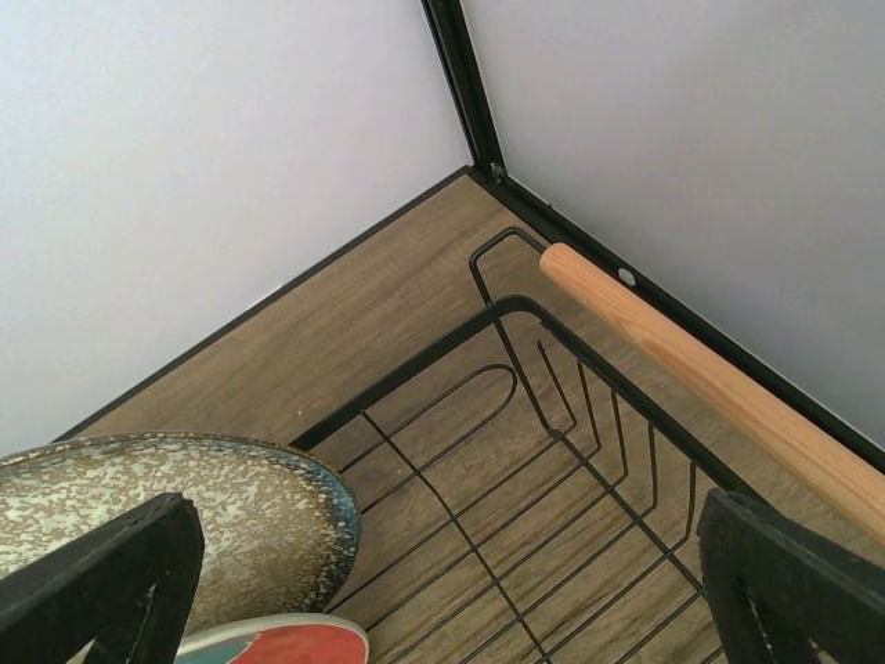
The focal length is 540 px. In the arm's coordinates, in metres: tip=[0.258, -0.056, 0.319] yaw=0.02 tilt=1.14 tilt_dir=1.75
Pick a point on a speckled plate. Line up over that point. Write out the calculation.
Speckled plate: at (278, 512)
Spot straight below the gripper: below the image
Error right in the image ≈ -0.158 m
Error up in the image ≈ 0.079 m
Image right, in the arm's axes = (cos(yaw), sin(yaw)) = (cos(0.02), sin(0.02)) = (1.000, 0.020)
Image up, in the arm's axes = (-sin(yaw), cos(yaw)) = (-0.020, 1.000)
Move = error right · image right + error up · image up = -0.158 · (1.000, 0.020) + 0.079 · (-0.020, 1.000) = (-0.160, 0.076) m
New position = tip + move = (0.258, -0.056) + (-0.160, 0.076) = (0.098, 0.020) m
Distance to move = √((-0.160)² + 0.076²) = 0.177 m
Already lined up (within 0.02 m)? 0.177 ≥ 0.02, so no
